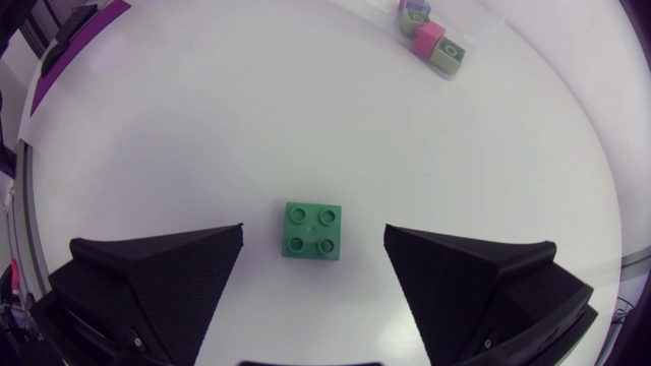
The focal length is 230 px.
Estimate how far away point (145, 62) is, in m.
0.201
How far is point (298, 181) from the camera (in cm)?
15.5
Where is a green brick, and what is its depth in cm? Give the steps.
Location: (311, 231)
Edges: (283, 229), (340, 233)
Span in the image = √((340 - 283)² + (233 - 229)²) = 57 px
Real span ≈ 3.1 cm
Distance = focal length · real span / span in the image = 230 · 3.1 / 57 = 12.5 cm
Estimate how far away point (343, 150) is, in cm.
16.5
